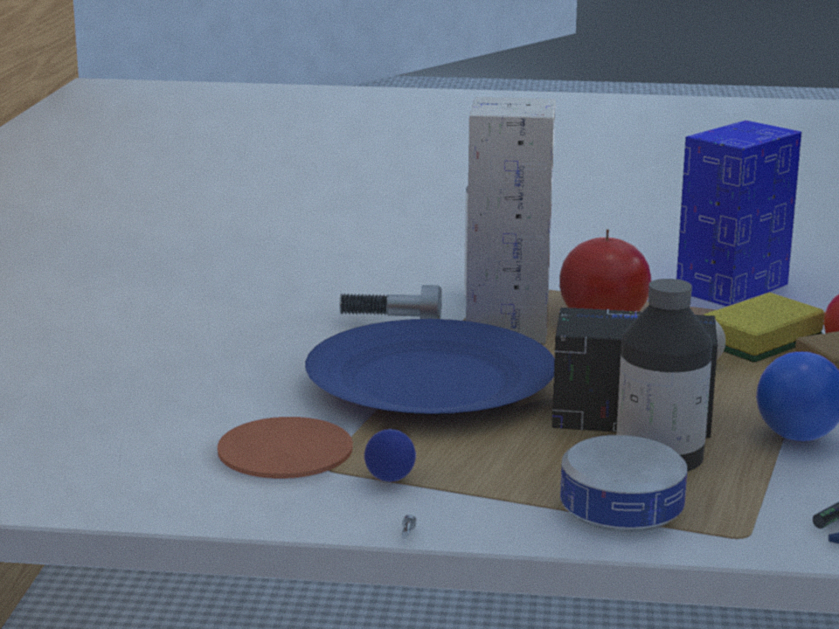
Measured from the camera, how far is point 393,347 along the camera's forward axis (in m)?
1.34

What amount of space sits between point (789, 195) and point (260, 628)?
1075 mm

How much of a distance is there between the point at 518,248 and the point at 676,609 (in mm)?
1077

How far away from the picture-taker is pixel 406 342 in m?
1.35

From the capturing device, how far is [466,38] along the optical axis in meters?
6.06

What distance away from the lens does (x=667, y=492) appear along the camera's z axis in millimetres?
1045

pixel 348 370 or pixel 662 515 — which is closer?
pixel 662 515

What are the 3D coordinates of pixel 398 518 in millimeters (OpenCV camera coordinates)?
(-14, 138, 1070)

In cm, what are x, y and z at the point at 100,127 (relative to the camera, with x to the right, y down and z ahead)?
(-42.8, -25.1, 212.0)

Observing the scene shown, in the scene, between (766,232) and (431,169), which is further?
(431,169)

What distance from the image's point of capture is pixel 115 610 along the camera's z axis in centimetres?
225.6

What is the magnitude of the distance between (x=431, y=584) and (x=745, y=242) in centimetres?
56.6

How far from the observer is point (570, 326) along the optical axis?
3.932 feet

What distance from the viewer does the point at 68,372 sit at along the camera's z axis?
1.31 metres

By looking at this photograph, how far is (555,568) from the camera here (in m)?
1.02

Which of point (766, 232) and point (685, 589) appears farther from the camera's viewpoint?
point (766, 232)

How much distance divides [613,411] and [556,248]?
462 mm
